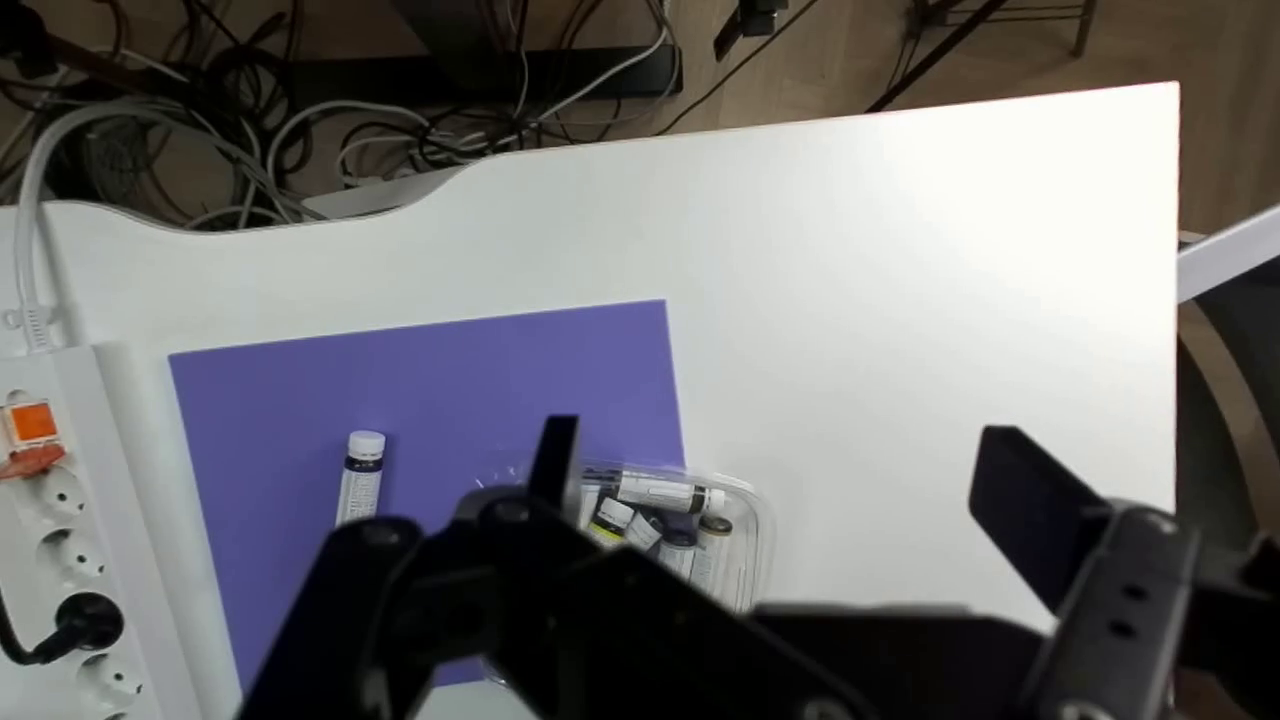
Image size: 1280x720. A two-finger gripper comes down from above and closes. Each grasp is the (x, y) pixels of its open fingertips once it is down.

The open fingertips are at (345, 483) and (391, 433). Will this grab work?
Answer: No

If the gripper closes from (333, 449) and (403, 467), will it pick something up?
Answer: Yes

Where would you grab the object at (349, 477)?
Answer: [[333, 463], [400, 473]]

